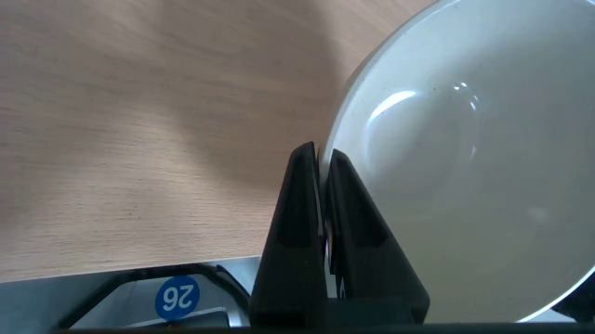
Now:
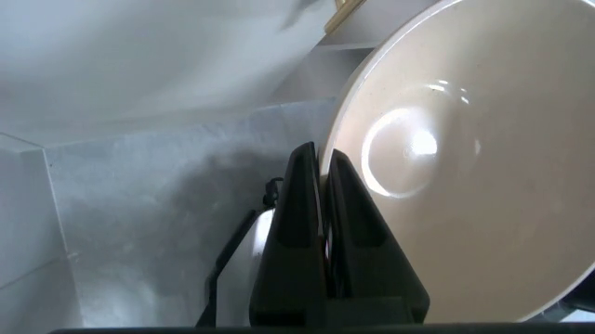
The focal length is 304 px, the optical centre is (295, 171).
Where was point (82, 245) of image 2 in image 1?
out of view
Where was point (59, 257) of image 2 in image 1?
out of view
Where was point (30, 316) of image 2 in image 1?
out of view
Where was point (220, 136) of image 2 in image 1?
hidden
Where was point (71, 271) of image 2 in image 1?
out of view
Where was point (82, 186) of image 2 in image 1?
out of view
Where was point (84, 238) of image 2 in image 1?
out of view
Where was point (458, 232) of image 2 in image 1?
out of view
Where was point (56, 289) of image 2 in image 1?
out of view
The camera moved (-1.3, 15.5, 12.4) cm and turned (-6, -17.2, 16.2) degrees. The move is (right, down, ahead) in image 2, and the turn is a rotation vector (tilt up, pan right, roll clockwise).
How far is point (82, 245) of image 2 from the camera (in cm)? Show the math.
In image 1: out of view, so can't triangulate
Depth by eye ≈ 65.5 cm
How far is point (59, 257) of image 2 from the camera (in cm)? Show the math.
In image 1: out of view, so can't triangulate
Depth by eye ≈ 60.3 cm
